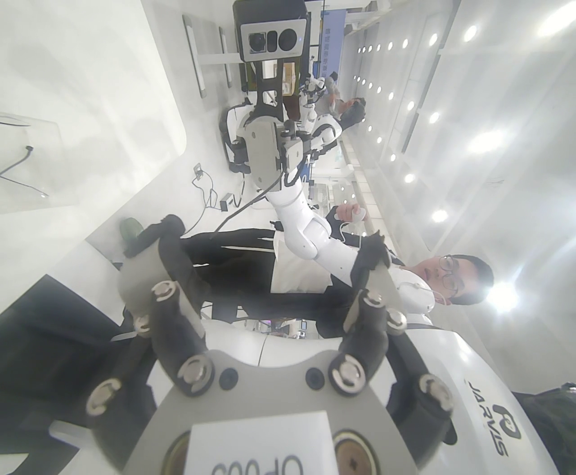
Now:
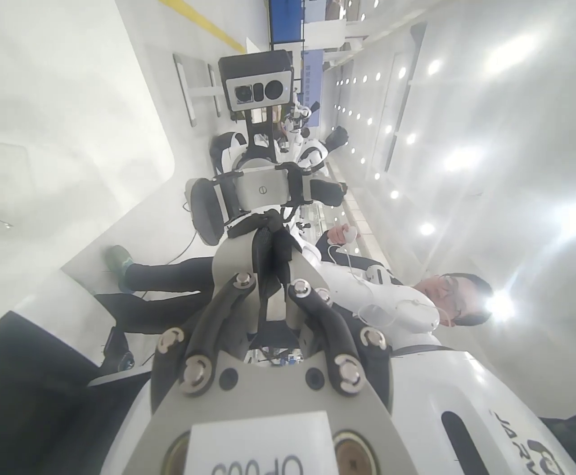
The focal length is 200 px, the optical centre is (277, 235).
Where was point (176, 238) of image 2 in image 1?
[186, 213]
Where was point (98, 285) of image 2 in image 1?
[115, 254]
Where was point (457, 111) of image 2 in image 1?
[489, 87]
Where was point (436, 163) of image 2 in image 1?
[458, 146]
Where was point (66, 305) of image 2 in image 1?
[89, 270]
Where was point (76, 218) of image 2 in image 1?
[99, 191]
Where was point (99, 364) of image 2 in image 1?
[119, 323]
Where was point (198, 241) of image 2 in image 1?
[207, 216]
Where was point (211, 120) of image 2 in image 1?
[221, 91]
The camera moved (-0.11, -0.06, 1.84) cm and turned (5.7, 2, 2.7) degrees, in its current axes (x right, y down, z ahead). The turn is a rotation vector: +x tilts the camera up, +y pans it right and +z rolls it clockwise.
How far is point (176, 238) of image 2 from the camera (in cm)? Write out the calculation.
In image 1: (186, 213)
Lens distortion: small
Without the rotation = (186, 213) rotated by (-5.7, -2, -2.7) degrees = (177, 237)
Disparity in x = 177 - 176 = 1 px, too small to triangulate
Depth ≈ 163.3 cm
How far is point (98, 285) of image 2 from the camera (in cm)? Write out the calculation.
In image 1: (115, 254)
Lens distortion: small
Without the rotation = (115, 254) rotated by (-5.7, -2, -2.7) degrees = (102, 283)
Disparity in x = 102 - 98 = 4 px, too small to triangulate
Depth ≈ 99.9 cm
